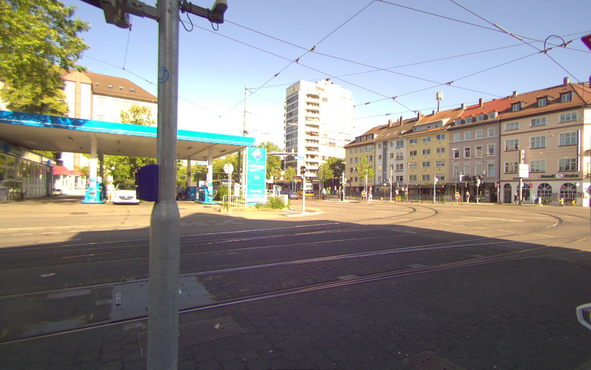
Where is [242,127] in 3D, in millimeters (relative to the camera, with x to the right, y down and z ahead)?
(-5860, -6132, 32313)

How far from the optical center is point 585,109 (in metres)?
44.7

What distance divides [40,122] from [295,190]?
4104 centimetres

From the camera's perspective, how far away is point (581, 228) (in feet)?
36.7

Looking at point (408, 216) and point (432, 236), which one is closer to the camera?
point (432, 236)

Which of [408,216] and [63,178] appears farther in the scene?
[63,178]

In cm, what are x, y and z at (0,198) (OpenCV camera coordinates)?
(-1783, 67, 1820)

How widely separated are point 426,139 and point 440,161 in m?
5.92

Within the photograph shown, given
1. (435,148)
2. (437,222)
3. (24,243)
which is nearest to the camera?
(24,243)

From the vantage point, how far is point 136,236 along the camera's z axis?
8.26 meters

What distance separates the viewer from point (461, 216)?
15412mm

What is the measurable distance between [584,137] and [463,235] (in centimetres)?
5224

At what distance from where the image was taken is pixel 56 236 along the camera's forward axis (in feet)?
26.4

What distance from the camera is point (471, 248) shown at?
7.13 m

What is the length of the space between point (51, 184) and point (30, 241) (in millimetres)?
38801

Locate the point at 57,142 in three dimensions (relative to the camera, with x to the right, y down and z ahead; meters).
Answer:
(-20.57, -3.66, 25.95)

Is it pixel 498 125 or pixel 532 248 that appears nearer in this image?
pixel 532 248

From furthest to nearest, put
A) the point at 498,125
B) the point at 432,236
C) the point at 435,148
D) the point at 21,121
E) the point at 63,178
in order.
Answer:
the point at 435,148, the point at 498,125, the point at 63,178, the point at 21,121, the point at 432,236

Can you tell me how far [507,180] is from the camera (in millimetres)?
53549

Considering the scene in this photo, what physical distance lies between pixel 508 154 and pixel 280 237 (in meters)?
59.3

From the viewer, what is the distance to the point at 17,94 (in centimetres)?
4102

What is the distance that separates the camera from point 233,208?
18085mm

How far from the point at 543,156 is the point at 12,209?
209 ft
